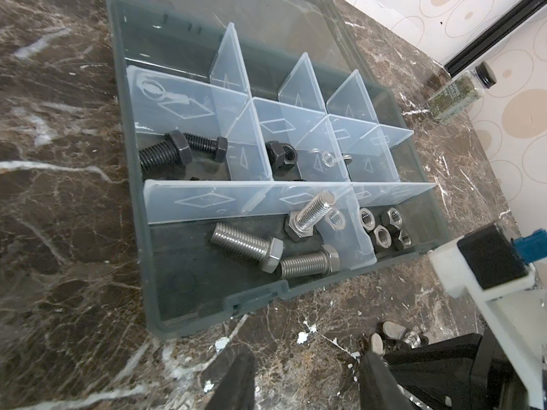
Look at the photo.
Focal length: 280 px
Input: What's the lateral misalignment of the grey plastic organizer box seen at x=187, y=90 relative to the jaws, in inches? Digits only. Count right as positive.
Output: -2.8
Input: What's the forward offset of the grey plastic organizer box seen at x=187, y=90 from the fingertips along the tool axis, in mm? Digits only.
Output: 124
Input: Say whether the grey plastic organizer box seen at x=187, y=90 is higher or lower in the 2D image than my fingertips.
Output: higher
